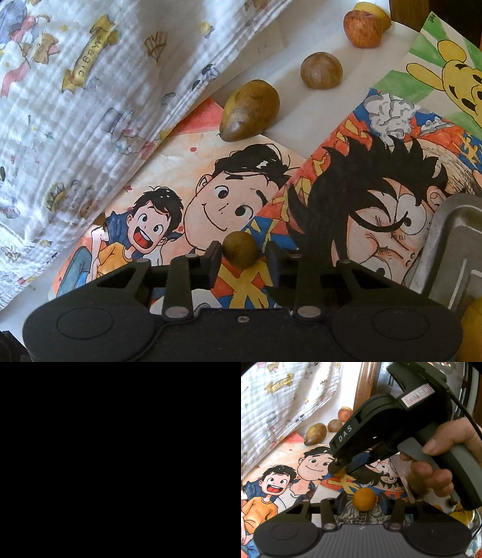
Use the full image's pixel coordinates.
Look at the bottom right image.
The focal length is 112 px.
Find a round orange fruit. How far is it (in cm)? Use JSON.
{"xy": [364, 499], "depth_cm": 14.1}
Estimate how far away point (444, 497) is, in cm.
19.7
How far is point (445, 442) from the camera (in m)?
0.076
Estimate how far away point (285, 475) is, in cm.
17.1
